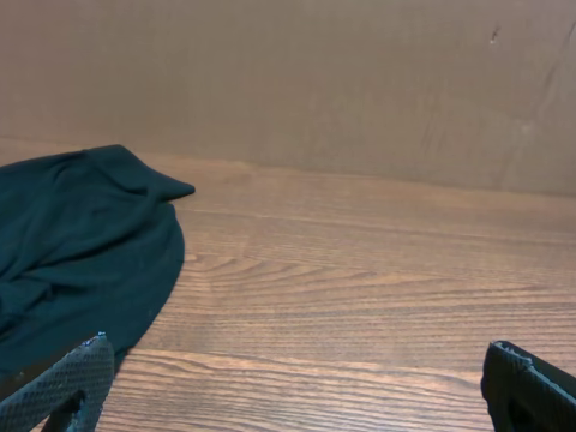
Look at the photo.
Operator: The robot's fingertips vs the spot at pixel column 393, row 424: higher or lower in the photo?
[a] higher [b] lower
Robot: a
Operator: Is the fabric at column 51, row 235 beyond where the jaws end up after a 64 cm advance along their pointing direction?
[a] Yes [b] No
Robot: b
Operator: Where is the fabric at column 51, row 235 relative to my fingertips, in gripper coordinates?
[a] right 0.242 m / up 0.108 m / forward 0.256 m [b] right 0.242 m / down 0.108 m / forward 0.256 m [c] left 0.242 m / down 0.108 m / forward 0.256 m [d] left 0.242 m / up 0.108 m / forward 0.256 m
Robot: c
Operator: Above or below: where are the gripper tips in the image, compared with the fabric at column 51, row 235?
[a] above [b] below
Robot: b
